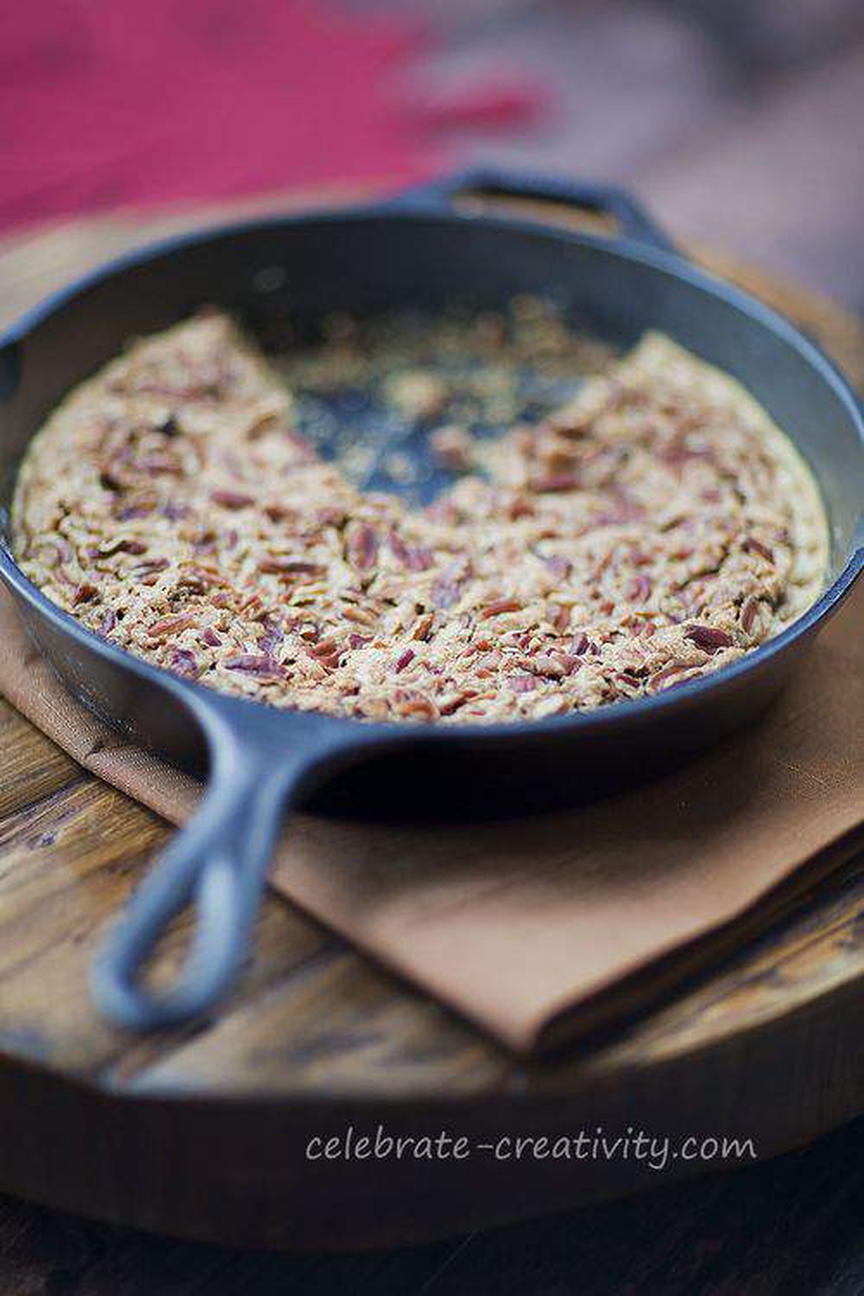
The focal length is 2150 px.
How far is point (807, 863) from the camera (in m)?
0.61
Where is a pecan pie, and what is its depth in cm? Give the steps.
Location: (436, 583)
Endpoints: (14, 520), (823, 555)
Size in the image = √((823 − 14)² + (555 − 520)²) = 810 px
Physical size ≈ 27.2 cm
Depth = focal length × physical size / size in the image = 2150 × 27.2 / 810 = 72.2 cm
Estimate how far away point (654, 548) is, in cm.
72.3
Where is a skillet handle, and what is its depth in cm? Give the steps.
Location: (203, 885)
Endpoints: (130, 1027), (272, 747)
Size in the image = √((272 − 130)² + (1027 − 747)²) = 314 px
Physical size ≈ 7.8 cm
Depth = focal length × physical size / size in the image = 2150 × 7.8 / 314 = 53.4 cm
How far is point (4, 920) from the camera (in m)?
0.60
